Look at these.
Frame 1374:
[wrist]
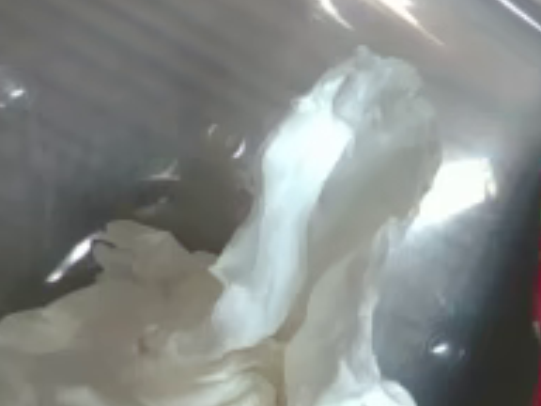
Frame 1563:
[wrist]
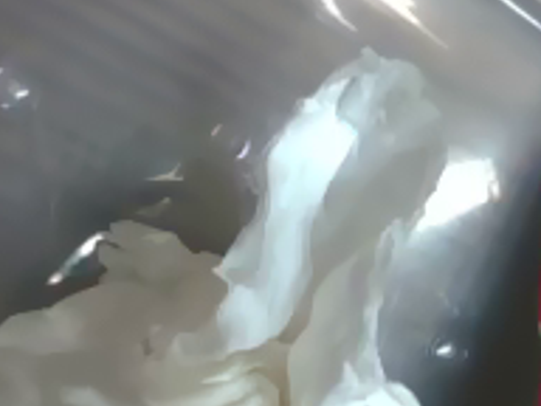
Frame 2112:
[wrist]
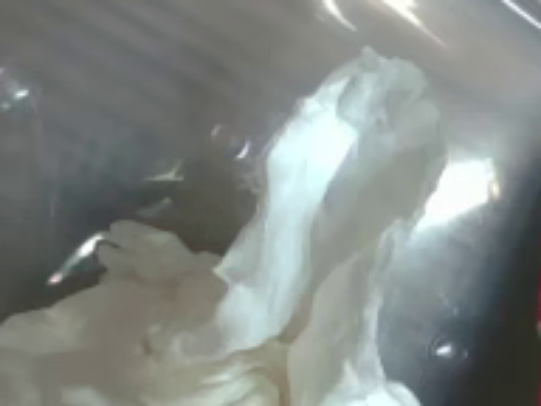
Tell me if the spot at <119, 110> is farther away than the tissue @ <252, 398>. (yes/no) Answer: yes
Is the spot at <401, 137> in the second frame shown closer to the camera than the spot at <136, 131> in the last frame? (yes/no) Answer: yes
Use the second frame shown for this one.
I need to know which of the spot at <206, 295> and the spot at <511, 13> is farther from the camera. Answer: spot at <511, 13>
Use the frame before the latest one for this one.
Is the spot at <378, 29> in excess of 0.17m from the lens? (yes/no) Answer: yes
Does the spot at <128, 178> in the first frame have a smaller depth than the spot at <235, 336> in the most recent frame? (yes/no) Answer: no
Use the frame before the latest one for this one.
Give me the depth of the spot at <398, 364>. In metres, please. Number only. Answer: 0.233
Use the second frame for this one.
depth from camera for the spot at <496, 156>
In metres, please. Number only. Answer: 0.236
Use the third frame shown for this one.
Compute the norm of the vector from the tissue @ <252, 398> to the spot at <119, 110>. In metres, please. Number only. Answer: 0.078
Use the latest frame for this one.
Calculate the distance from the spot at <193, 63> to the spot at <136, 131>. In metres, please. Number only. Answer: 0.021
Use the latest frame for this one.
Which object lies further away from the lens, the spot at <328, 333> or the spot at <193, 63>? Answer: spot at <193, 63>
